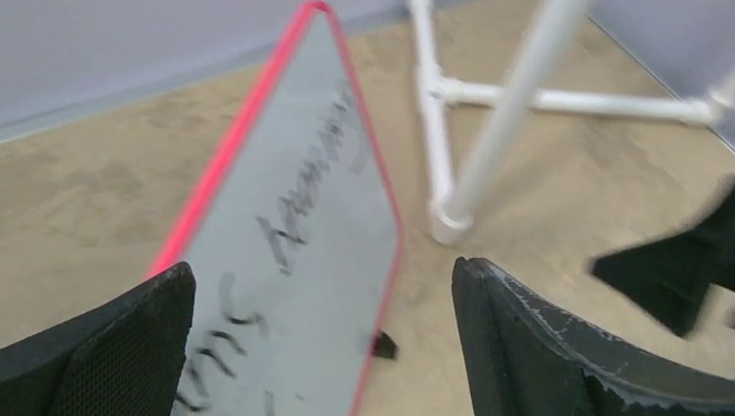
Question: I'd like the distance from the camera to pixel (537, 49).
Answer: 33.9 centimetres

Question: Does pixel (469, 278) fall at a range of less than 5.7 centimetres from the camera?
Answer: No

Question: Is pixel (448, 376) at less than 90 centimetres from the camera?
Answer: Yes

